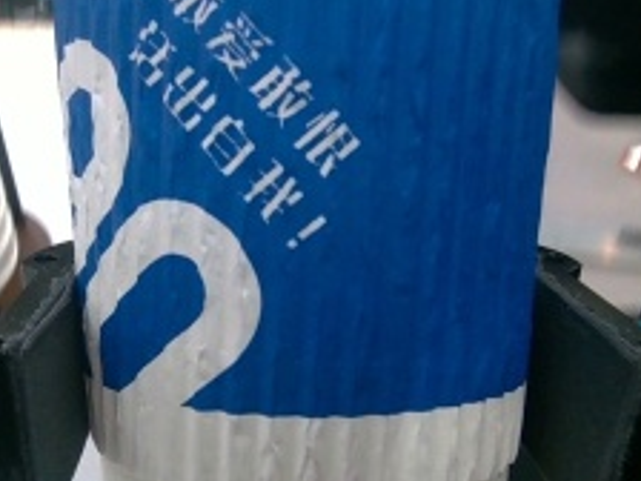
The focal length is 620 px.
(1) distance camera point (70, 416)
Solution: 8.0 centimetres
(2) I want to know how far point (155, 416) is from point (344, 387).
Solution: 2.4 centimetres
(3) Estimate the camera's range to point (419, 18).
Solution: 6.7 centimetres
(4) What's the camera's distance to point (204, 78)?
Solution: 6.7 centimetres
